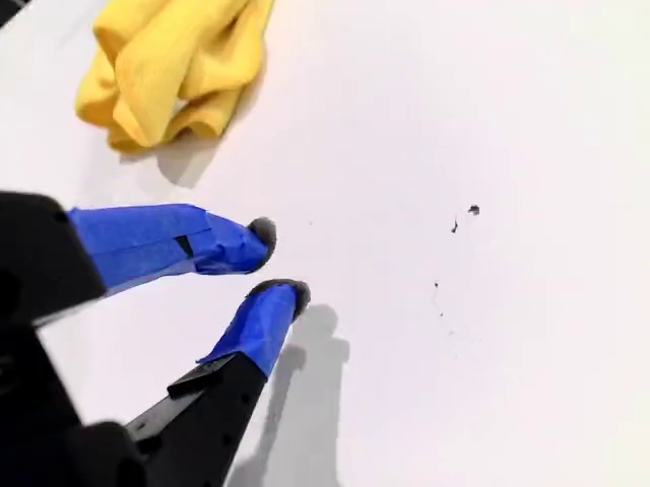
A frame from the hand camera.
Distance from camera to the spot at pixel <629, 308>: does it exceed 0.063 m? yes
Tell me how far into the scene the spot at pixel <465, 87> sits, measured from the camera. Its depth is about 0.168 m.
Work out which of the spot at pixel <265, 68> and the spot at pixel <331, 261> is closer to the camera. The spot at pixel <331, 261>.
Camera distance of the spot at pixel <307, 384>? Roughly 0.161 m.
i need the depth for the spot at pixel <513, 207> 0.143 m from the camera.
